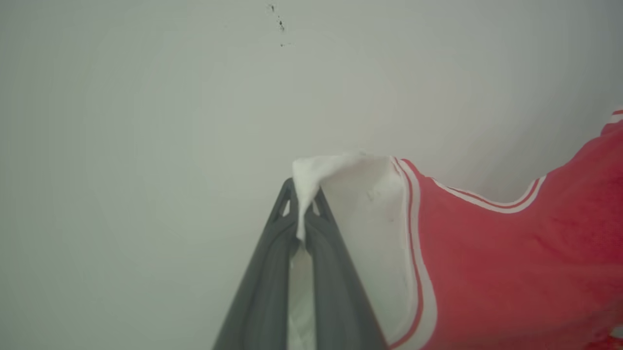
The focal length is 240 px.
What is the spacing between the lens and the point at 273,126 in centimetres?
26.4

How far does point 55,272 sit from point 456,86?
527 mm

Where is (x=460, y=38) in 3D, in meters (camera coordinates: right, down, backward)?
(0.179, -0.154, -0.274)

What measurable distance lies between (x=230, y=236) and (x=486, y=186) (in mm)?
338

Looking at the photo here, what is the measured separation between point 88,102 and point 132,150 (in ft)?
0.207

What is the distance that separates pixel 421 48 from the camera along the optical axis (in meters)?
0.270

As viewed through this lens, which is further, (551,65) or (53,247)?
(551,65)

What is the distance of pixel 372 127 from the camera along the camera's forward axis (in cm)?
27.9

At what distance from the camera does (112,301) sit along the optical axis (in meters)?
0.279

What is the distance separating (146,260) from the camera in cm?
27.4

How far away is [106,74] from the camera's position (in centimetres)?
23.8

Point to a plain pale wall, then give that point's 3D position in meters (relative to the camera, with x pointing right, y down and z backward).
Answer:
(122, 146), at (-0.199, -0.023, -0.247)

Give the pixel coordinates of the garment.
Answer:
(510, 272)

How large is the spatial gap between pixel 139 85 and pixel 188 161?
0.090 m

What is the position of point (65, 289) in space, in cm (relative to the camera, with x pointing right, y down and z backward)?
(-29.3, 14.7, -26.8)

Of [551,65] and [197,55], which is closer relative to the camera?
[197,55]

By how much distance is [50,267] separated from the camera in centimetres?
26.0

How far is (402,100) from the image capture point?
0.278 meters
